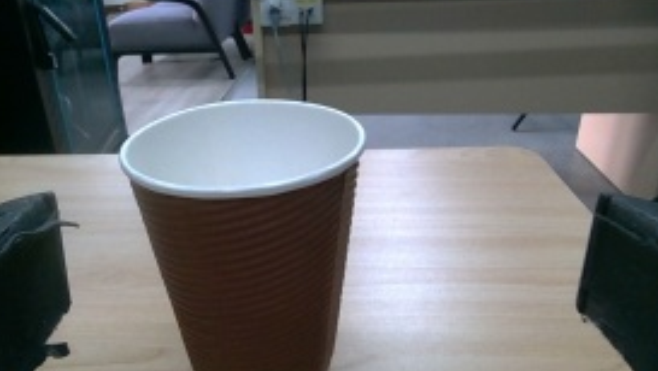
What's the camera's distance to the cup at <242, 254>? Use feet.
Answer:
0.5 feet
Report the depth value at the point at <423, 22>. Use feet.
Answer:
4.7 feet
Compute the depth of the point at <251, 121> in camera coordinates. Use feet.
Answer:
0.7 feet
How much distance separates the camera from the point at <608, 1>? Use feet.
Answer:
4.5 feet
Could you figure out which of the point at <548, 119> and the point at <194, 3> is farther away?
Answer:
The point at <194, 3>
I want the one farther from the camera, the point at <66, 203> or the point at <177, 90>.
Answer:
The point at <177, 90>
